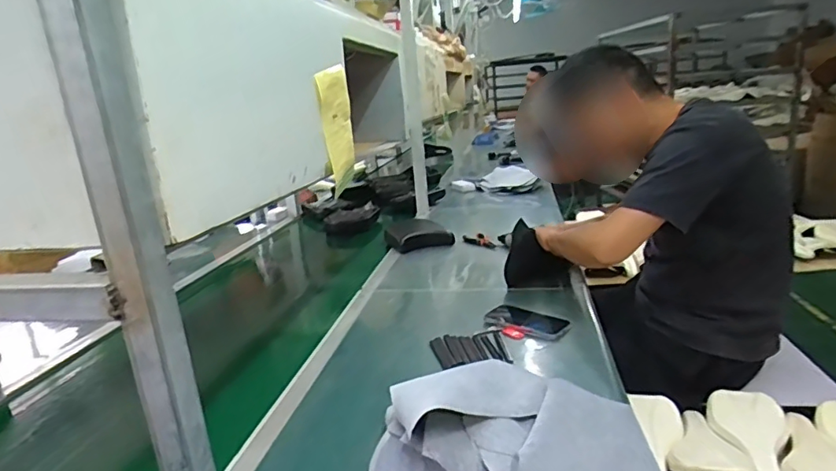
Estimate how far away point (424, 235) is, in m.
1.728
